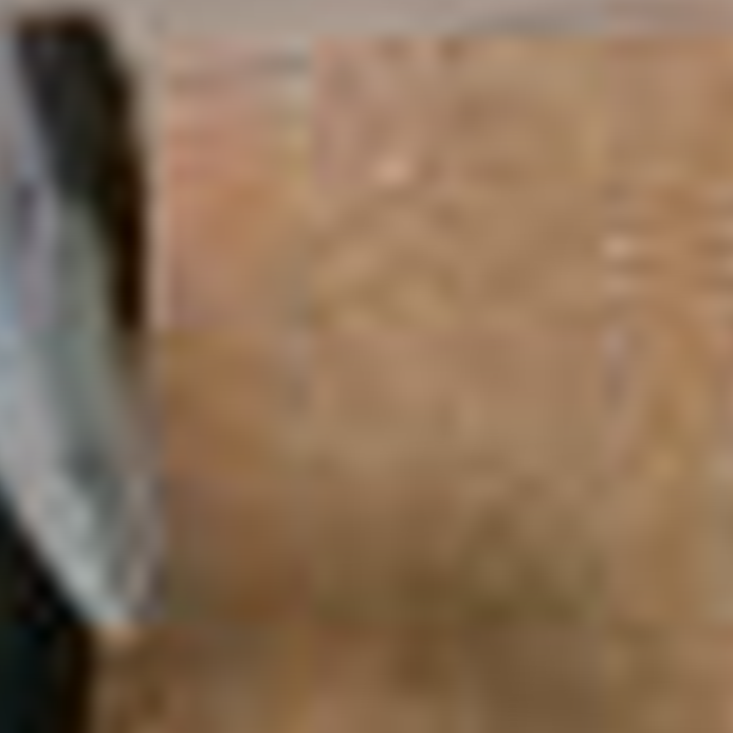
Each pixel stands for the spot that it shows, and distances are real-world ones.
How far is it from the point at (119,9) over to the point at (82,27)?
Best guess: 20.2 centimetres.
the point at (119,9) further than 20 centimetres from cam
Write 1 for yes and 0 for no.
1
Please report how much more distance separates the camera from the point at (247,247) than from the point at (82,27).
17.9 centimetres more distance.
Quick check: how far is the point at (247,247) from the point at (448,229)?
About 4.5 centimetres.
Estimate the camera's range to the point at (448,229).
About 42.1 centimetres.
What distance separates the point at (540,467) from the camera?
Depth: 37.8 centimetres.
